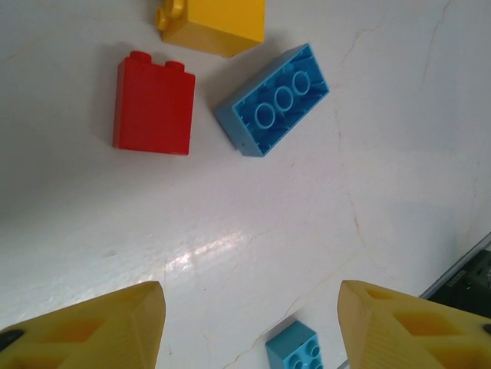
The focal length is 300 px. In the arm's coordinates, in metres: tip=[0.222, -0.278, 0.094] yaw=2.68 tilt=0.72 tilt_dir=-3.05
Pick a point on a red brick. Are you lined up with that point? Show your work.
Red brick: pixel (153, 106)
Where the gripper would land if lowered straight down: (161, 241)
Offset right in the image ≈ -0.008 m
Offset up in the image ≈ 0.065 m
Image right, in the arm's axes = (cos(yaw), sin(yaw)) = (cos(2.68), sin(2.68)) = (-0.895, 0.445)
Image up, in the arm's axes = (-sin(yaw), cos(yaw)) = (-0.445, -0.895)
Move = offset right × image right + offset up × image up = -0.008 × (-0.895, 0.445) + 0.065 × (-0.445, -0.895) = (-0.022, -0.062) m
Goal = tip + move = (0.222, -0.278) + (-0.022, -0.062) = (0.200, -0.340) m
Distance to move = √((-0.022)² + (-0.062)²) = 0.066 m
Lined up (within 0.02 m)? 0.066 ≥ 0.02, so no
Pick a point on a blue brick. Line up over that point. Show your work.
Blue brick: pixel (271, 100)
Where the gripper would land if lowered straight down: (161, 241)
Offset right in the image ≈ 0.053 m
Offset up in the image ≈ 0.072 m
Image right, in the arm's axes = (cos(yaw), sin(yaw)) = (cos(2.68), sin(2.68)) = (-0.895, 0.445)
Image up, in the arm's axes = (-sin(yaw), cos(yaw)) = (-0.445, -0.895)
Move = offset right × image right + offset up × image up = 0.053 × (-0.895, 0.445) + 0.072 × (-0.445, -0.895) = (-0.079, -0.041) m
Goal = tip + move = (0.222, -0.278) + (-0.079, -0.041) = (0.143, -0.319) m
Distance to move = √((-0.079)² + (-0.041)²) = 0.089 m
Lined up before the move (within 0.02 m)? 0.089 ≥ 0.02, so no
